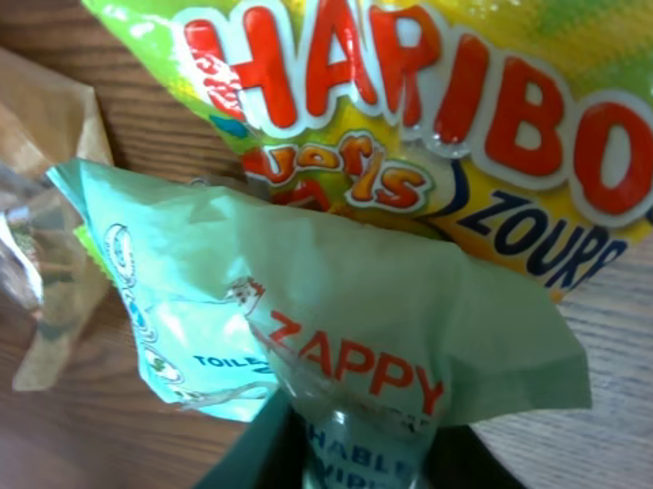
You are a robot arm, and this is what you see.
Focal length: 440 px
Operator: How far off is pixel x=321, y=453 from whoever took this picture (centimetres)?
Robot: 7.1 cm
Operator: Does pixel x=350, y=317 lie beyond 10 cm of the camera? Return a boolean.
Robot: false
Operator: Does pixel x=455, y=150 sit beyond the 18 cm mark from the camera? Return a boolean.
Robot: false
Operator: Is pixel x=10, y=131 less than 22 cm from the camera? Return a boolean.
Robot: true
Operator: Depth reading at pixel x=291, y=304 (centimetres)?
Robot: 7.5 cm
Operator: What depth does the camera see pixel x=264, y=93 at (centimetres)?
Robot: 9.0 cm
